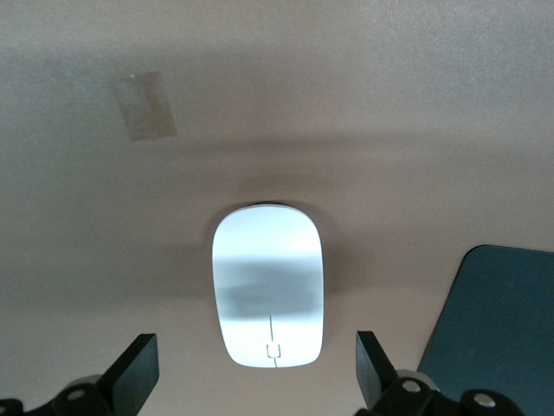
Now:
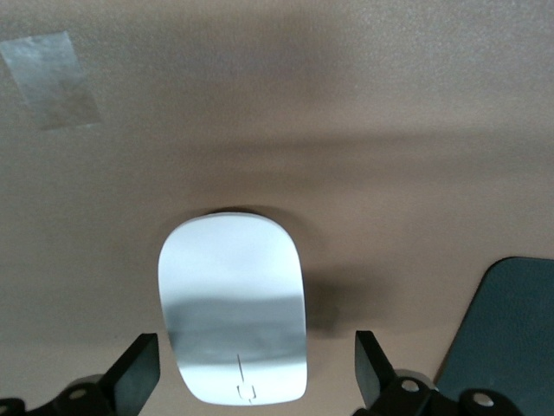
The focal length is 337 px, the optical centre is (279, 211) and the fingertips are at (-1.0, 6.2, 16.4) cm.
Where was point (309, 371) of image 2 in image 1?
[323, 337]
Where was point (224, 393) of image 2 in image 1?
[255, 351]
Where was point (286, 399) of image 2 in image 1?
[303, 361]
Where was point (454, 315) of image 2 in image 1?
[440, 293]
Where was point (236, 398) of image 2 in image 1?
[265, 357]
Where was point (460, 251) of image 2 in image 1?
[444, 239]
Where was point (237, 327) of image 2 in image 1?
[271, 292]
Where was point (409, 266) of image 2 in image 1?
[404, 250]
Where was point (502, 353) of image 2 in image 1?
[479, 327]
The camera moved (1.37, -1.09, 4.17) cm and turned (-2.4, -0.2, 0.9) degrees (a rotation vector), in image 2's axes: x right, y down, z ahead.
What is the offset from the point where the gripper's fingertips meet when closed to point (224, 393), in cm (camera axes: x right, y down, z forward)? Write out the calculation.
Same point in image 1: (255, 351)
Lens distortion: small
Without the rotation = (255, 351) rotated by (2.4, 0.2, -0.9) degrees = (259, 335)
Shift in y = 335 - 393 = -58 px
Pixels from centre = 335 - 211 = 124 px
Depth = (focal length · move down - pixels from centre · move ahead) / shift = (337 · (-1.09) - 124 · 4.17) / (-58) = (-367.33 - 517.08) / (-58) = -884.41 / (-58) = 15.2 cm
Right of the camera = (x - centre x) · depth / focal length = (224 - 279) · 15.2 / 337 = -2.5 cm
Down from the camera = (y - centre y) · depth / focal length = (393 - 211) · 15.2 / 337 = 8.2 cm
From the fingertips = (right, down, depth) - fingertips = (-2.5, 8.2, 15.2) - (-1.0, 6.2, 16.4) = (-1.5, 2.0, -1.2) cm
Is that point where the fingertips would close? no
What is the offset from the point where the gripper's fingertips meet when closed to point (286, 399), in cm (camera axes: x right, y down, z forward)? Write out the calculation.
Same point in image 1: (303, 361)
Lens distortion: small
Without the rotation = (303, 361) rotated by (2.4, 0.2, -0.9) degrees = (306, 344)
Shift in y = 344 - 399 = -55 px
Pixels from centre = 344 - 211 = 133 px
Depth = (focal length · move down - pixels from centre · move ahead) / shift = (337 · (-1.09) - 133 · 4.17) / (-55) = (-367.33 - 554.61) / (-55) = -921.94 / (-55) = 16.8 cm
Right of the camera = (x - centre x) · depth / focal length = (286 - 279) · 16.8 / 337 = 0.3 cm
Down from the camera = (y - centre y) · depth / focal length = (399 - 211) · 16.8 / 337 = 9.4 cm
From the fingertips = (right, down, depth) - fingertips = (0.3, 9.4, 16.8) - (-1.0, 6.2, 16.4) = (1.3, 3.2, 0.4) cm
Is that point where the fingertips would close? no
